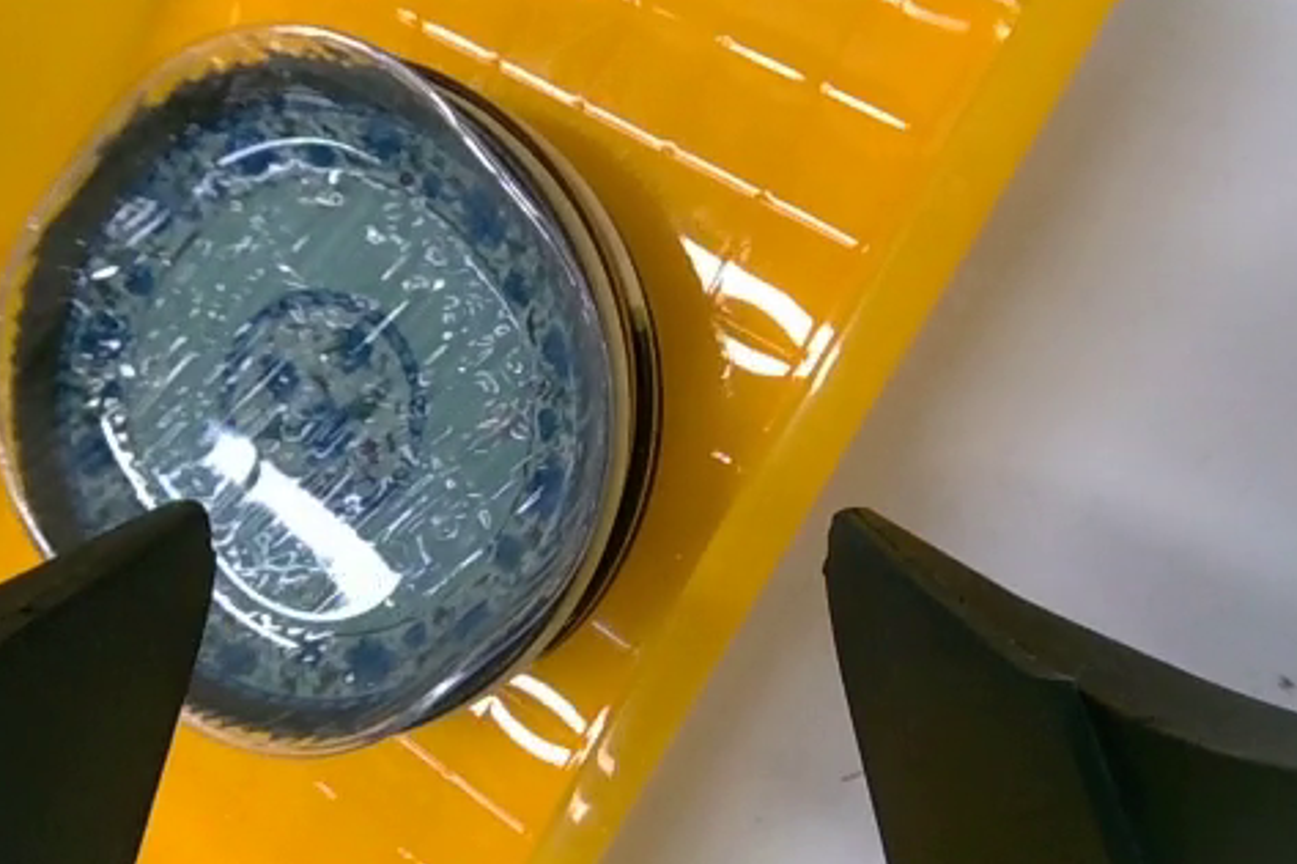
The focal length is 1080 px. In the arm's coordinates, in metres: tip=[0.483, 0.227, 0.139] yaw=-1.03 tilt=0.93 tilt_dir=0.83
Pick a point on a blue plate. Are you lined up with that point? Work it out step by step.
Blue plate: pixel (297, 314)
Spot straight below the gripper: (702, 473)
Gap right in the picture ≈ -0.086 m
Gap up in the picture ≈ 0.037 m
Picture right, in the arm's axes = (cos(yaw), sin(yaw)) = (cos(-1.03), sin(-1.03)) = (0.515, -0.857)
Picture up, in the arm's axes = (-sin(yaw), cos(yaw)) = (0.857, 0.515)
Move = gap right · picture right + gap up · picture up = -0.086 · (0.515, -0.857) + 0.037 · (0.857, 0.515) = (-0.013, 0.093) m
Goal = tip + move = (0.483, 0.227) + (-0.013, 0.093) = (0.470, 0.320) m
Length of the move = √((-0.013)² + 0.093²) = 0.094 m
Lined up (within 0.02 m)? 0.094 ≥ 0.02, so no
